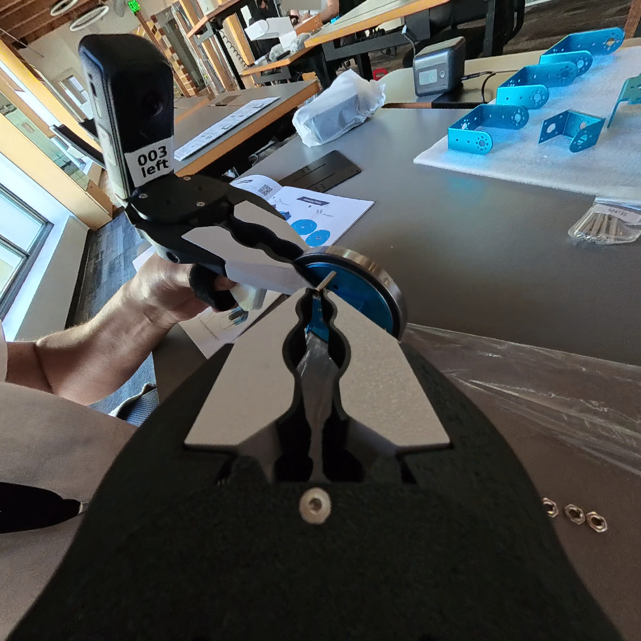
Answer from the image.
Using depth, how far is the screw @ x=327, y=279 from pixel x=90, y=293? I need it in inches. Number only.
131.0

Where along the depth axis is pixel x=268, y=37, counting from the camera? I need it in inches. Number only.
95.4

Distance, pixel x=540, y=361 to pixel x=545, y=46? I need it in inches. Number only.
135.5

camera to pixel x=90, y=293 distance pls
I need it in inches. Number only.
103.1

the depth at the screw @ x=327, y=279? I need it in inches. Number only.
6.6

